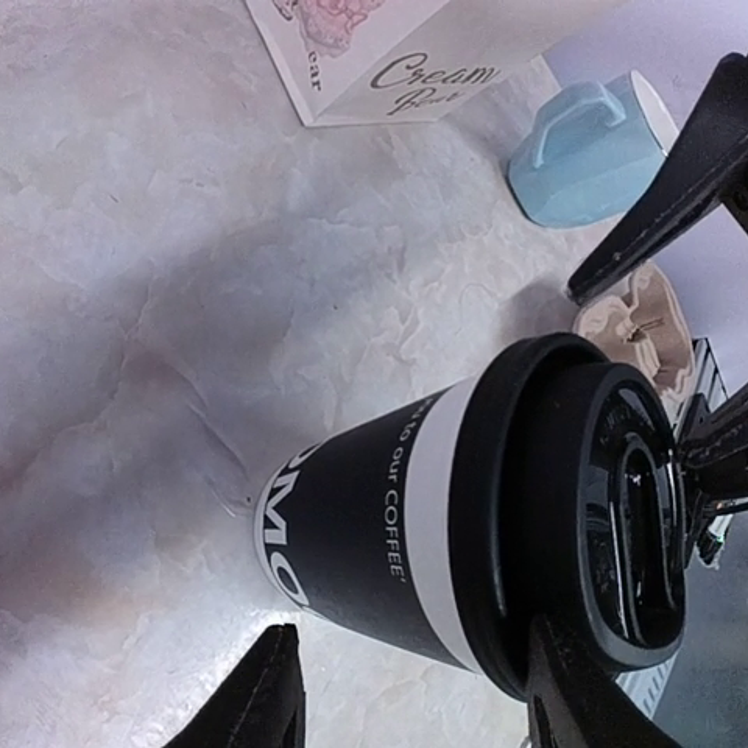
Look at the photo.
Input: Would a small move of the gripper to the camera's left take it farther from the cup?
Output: yes
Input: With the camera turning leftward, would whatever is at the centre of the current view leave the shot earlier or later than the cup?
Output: later
